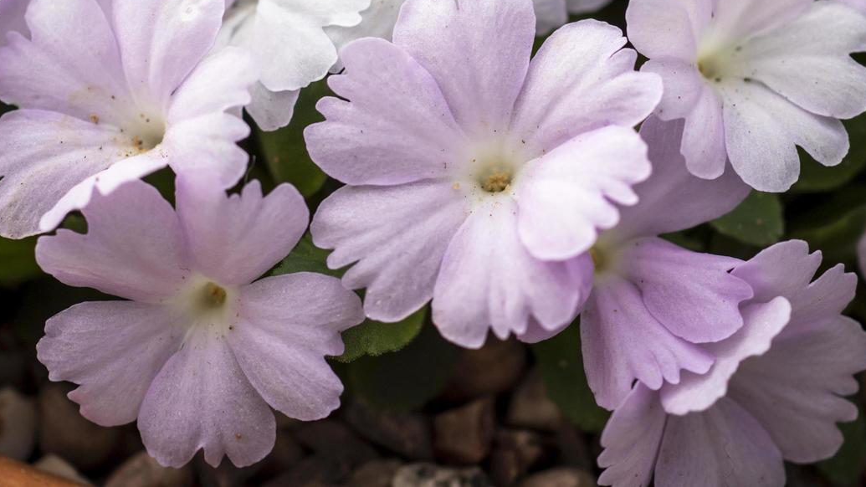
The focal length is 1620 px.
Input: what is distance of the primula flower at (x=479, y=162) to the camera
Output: The camera depth at the primula flower at (x=479, y=162) is 5.0 in.
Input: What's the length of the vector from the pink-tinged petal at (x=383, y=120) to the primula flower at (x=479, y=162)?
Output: Taking depth into account, the pink-tinged petal at (x=383, y=120) and the primula flower at (x=479, y=162) are 0.4 in apart.
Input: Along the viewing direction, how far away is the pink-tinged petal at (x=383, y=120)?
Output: In camera coordinates, the pink-tinged petal at (x=383, y=120) has a depth of 4.9 in.
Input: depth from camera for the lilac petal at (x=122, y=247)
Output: The distance from the camera to the lilac petal at (x=122, y=247) is 4.9 in.
